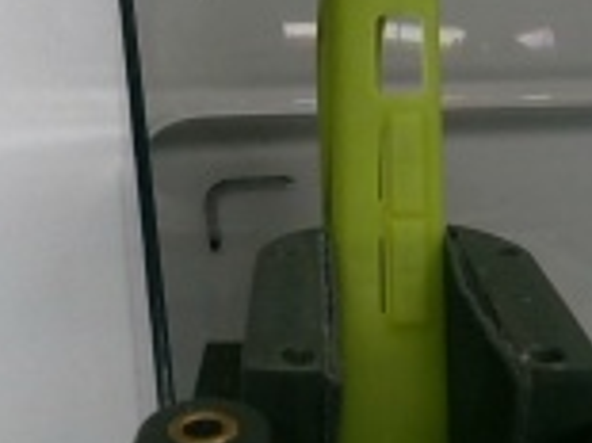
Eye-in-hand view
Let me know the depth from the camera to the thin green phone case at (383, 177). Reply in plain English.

In camera coordinates, the thin green phone case at (383, 177) has a depth of 97 mm.

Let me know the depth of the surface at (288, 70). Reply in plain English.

In camera coordinates, the surface at (288, 70) has a depth of 219 mm.

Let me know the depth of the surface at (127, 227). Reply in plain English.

In camera coordinates, the surface at (127, 227) has a depth of 199 mm.

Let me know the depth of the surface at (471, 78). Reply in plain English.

In camera coordinates, the surface at (471, 78) has a depth of 235 mm.

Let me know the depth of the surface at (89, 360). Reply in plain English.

In camera coordinates, the surface at (89, 360) has a depth of 184 mm.

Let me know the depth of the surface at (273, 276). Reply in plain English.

In camera coordinates, the surface at (273, 276) has a depth of 96 mm.

